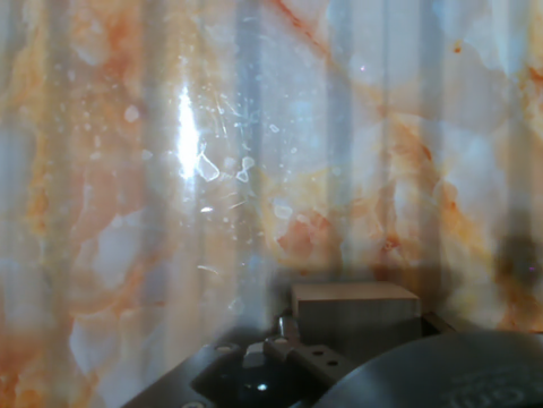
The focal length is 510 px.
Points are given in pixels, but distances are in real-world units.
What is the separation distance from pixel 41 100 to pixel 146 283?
10.1cm

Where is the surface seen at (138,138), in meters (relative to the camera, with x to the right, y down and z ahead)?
(-0.064, -0.031, 0.247)

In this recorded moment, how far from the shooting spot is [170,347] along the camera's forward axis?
24.8 centimetres

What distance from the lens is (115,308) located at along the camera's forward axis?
247 mm

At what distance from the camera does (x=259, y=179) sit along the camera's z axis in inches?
9.86

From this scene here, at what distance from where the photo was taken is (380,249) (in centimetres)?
25.3

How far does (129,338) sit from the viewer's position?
0.810 ft

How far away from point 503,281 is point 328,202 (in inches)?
3.80

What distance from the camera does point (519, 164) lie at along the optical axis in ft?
0.843

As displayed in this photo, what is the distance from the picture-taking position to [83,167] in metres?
0.246

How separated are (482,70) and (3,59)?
0.762ft

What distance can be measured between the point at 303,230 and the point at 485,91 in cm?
11.4

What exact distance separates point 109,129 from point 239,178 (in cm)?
6.6

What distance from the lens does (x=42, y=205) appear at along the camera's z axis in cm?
24.5

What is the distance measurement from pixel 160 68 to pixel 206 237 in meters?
0.085

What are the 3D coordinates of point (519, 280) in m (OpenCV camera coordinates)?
(0.124, 0.038, 0.257)

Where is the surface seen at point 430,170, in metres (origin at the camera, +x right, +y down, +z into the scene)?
(0.079, -0.017, 0.255)

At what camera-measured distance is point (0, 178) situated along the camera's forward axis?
0.800ft
